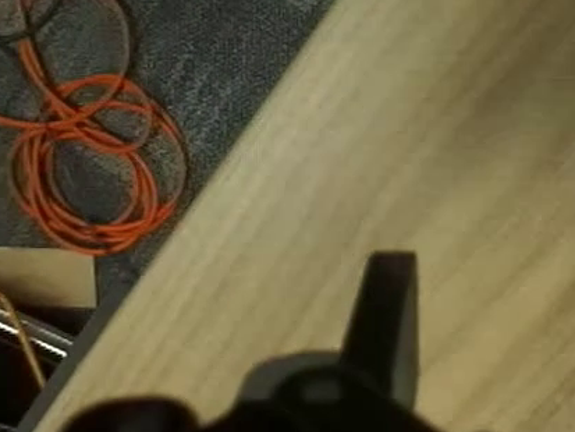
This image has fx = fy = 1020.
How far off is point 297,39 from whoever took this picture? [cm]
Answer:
132.5 centimetres
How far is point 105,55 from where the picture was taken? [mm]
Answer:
1368 millimetres
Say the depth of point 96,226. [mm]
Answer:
1474 millimetres
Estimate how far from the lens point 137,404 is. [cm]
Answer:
11.5 centimetres
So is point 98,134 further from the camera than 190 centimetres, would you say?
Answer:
no
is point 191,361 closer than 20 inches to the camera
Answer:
yes
